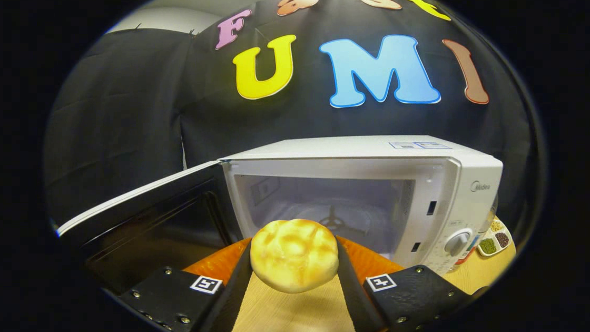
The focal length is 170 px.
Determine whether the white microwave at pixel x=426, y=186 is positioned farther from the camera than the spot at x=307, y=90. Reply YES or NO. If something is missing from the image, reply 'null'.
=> NO.
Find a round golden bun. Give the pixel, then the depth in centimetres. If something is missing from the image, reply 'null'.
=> x=294, y=254, 10.2 centimeters
